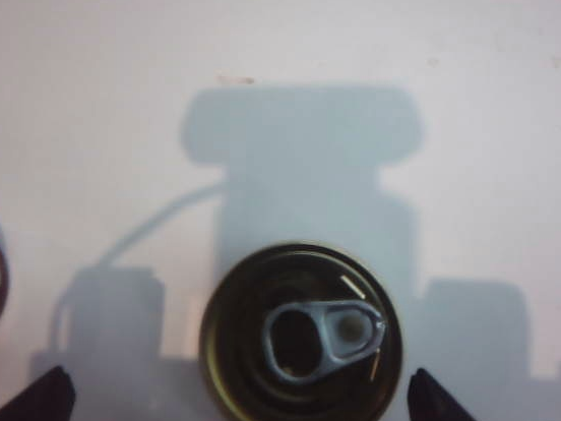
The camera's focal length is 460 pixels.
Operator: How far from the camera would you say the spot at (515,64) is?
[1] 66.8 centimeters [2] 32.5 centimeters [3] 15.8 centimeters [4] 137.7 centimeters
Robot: 3
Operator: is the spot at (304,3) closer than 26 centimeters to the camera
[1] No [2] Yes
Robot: 2
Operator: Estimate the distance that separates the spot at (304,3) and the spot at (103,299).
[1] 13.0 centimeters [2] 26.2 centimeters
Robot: 1
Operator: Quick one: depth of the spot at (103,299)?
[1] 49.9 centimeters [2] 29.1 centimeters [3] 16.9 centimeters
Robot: 3
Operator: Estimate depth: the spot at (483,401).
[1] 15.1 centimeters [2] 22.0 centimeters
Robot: 1
